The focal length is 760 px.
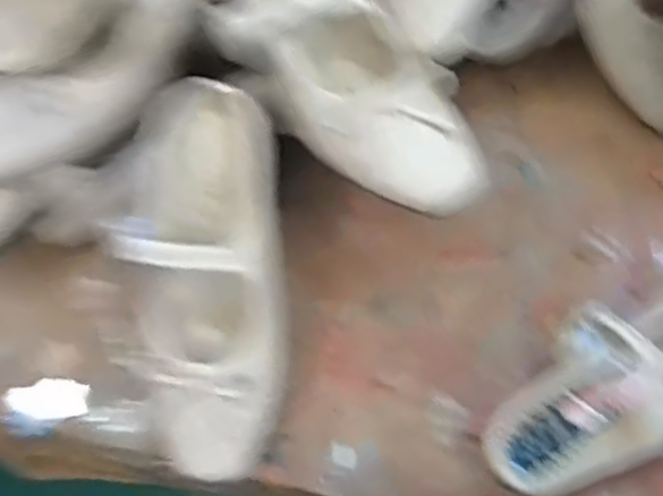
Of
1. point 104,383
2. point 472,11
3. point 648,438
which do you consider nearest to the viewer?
point 648,438

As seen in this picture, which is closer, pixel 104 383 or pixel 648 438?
pixel 648 438

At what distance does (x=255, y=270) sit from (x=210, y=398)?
3.23 inches

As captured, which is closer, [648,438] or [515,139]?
[648,438]

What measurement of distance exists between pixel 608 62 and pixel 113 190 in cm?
32.4

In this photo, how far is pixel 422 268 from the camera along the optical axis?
52.5cm

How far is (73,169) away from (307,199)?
0.459ft

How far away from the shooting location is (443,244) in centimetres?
52.7

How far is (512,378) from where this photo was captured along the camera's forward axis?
19.28 inches

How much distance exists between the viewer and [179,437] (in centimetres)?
49.4

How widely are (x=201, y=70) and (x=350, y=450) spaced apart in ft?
0.874

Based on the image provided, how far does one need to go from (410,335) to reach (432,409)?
0.053 m

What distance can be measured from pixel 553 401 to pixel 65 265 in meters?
0.352

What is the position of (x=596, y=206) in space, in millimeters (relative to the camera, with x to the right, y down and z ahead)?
(183, -30, 502)

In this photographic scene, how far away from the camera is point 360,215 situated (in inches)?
21.17

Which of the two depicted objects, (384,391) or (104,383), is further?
(104,383)

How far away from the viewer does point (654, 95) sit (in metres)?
0.486

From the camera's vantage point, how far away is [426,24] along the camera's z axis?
0.508 meters

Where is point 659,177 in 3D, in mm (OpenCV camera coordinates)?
(228, -52, 502)

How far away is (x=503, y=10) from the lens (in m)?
0.517

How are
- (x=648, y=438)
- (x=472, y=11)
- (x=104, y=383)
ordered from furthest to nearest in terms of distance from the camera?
(x=104, y=383), (x=472, y=11), (x=648, y=438)

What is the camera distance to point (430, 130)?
1.479 ft

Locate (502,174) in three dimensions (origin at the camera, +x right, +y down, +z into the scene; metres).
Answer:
(0.120, -0.051, 0.524)
